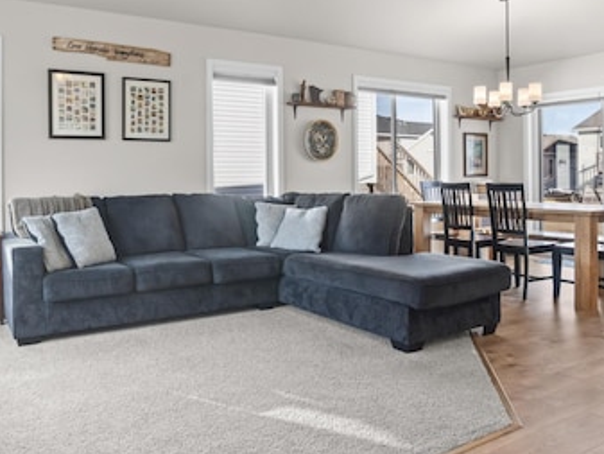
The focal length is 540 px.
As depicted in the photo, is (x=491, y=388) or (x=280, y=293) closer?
(x=491, y=388)

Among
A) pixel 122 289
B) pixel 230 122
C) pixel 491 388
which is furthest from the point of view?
pixel 230 122

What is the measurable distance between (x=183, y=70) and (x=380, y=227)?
93.7 inches

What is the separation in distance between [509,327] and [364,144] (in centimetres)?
298

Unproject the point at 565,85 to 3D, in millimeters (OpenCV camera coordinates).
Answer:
(3259, -1800, 7064)

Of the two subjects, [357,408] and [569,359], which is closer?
[357,408]

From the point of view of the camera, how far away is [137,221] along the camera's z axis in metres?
4.46

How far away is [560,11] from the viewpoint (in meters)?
5.88

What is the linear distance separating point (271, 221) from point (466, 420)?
2.65 m

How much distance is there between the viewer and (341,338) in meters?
3.78

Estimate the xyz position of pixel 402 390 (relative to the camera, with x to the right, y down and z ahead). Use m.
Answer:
(0.50, 0.83, 2.94)

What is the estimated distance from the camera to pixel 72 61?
4400 mm

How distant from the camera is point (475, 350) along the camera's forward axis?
361cm

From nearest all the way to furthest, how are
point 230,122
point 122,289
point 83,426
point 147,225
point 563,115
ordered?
point 83,426 → point 122,289 → point 147,225 → point 230,122 → point 563,115

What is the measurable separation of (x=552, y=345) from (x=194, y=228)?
285cm

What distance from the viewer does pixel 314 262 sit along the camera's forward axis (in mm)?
4154

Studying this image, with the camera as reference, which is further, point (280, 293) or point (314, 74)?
point (314, 74)

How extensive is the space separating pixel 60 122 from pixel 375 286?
2.91 meters

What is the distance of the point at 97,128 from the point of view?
455 centimetres

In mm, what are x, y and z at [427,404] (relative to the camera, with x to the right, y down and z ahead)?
(587, 845, 2776)

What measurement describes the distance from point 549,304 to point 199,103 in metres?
3.61

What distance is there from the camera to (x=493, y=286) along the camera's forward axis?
3825mm

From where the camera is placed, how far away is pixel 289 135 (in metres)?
5.79
